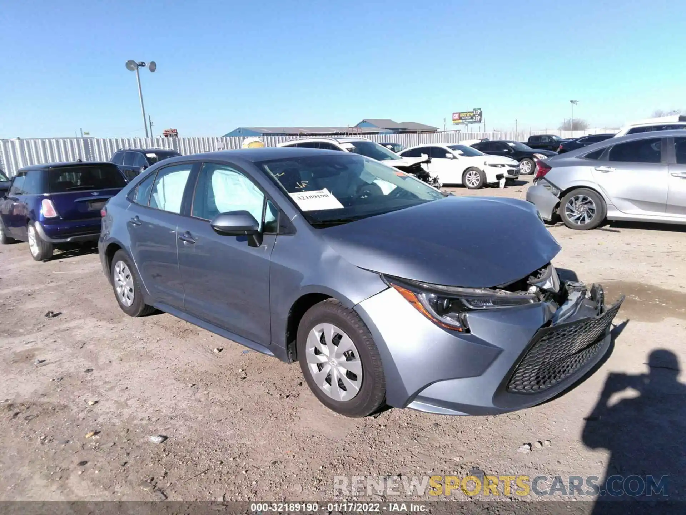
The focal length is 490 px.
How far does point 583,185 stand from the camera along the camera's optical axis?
775 centimetres

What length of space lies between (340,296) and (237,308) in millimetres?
1071

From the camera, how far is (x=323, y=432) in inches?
116

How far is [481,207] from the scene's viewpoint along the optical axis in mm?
3639

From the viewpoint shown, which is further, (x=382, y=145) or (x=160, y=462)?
(x=382, y=145)

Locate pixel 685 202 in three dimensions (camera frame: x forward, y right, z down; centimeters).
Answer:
(684, 475, -77)

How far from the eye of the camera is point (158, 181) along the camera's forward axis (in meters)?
4.60

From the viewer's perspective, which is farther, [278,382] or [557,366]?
[278,382]

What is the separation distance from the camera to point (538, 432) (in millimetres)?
2852

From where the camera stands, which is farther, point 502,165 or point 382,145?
point 382,145

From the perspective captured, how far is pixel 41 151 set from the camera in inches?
801

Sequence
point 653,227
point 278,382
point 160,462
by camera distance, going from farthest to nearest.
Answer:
point 653,227 > point 278,382 > point 160,462

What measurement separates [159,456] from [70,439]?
2.15ft

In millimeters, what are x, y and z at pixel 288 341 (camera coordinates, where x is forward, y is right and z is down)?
(3256, -362, 551)

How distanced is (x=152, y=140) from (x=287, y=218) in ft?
73.4

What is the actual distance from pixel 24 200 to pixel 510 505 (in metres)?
8.78

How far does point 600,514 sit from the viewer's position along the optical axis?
2248 mm

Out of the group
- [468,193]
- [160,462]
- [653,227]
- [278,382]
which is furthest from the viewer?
[468,193]

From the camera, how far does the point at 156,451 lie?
2.88m

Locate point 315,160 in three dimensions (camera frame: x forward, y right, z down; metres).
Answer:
(3.98, -0.22, -0.78)

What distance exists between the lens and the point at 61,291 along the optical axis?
638cm

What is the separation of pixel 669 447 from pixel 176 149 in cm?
2456

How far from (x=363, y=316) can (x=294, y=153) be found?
184 cm
